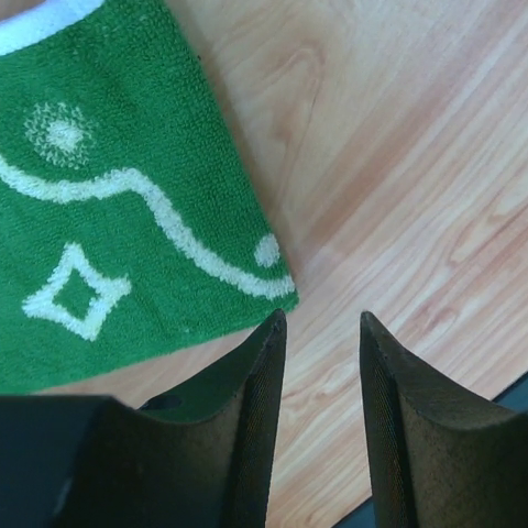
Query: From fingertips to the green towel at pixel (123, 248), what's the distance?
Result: That's about 75 mm.
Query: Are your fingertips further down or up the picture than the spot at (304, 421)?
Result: In the picture, the fingertips appear further up.
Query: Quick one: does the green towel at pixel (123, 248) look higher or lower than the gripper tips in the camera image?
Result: The green towel at pixel (123, 248) is higher in the camera image.
